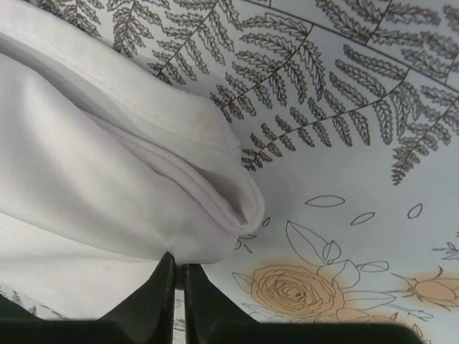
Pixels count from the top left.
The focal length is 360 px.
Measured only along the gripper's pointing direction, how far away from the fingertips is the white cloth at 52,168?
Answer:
1.1 cm.
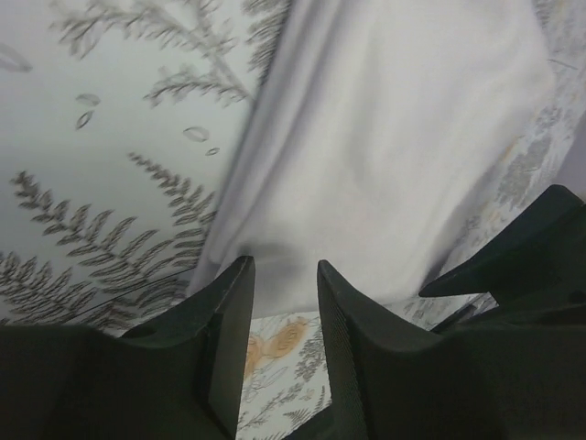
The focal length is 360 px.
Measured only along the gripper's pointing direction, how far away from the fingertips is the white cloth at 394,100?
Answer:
6.5 cm.
